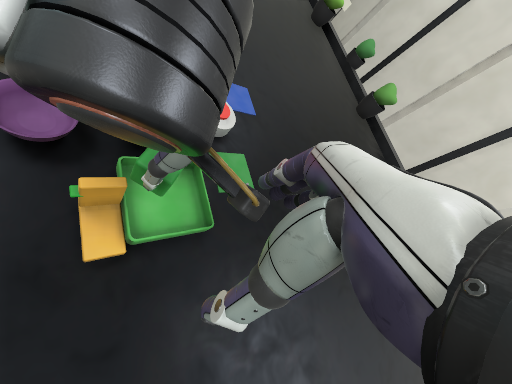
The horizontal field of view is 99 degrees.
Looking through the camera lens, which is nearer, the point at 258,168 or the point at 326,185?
the point at 326,185

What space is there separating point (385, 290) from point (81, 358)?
364 millimetres

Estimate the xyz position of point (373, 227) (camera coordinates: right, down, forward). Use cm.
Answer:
(3.3, 1.0, 6.2)

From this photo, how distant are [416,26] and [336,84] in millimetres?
2181

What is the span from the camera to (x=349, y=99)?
4.123 feet

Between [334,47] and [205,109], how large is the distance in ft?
5.609

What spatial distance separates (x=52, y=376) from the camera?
244 millimetres

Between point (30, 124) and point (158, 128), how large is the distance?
1.273 feet

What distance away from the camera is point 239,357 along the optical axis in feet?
1.214

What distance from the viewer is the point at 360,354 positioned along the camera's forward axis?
54.3 cm

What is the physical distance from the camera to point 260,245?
485mm

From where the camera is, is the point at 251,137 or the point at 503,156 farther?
the point at 503,156

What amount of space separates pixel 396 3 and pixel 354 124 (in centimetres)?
258.3

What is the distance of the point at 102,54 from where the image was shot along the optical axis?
0.057 metres

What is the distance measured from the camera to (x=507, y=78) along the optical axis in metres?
1.949

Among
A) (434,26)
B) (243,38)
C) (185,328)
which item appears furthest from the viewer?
(434,26)

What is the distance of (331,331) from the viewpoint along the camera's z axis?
51.4cm

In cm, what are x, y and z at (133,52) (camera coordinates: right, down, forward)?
(-3.4, -3.8, 6.0)

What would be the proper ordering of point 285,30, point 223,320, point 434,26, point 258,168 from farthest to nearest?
point 434,26, point 285,30, point 258,168, point 223,320

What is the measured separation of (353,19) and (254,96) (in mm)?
3290

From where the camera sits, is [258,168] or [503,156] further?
[503,156]

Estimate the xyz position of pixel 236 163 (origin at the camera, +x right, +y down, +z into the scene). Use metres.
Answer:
(-0.047, -0.069, 0.531)

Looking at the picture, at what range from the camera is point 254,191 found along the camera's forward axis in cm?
13.8
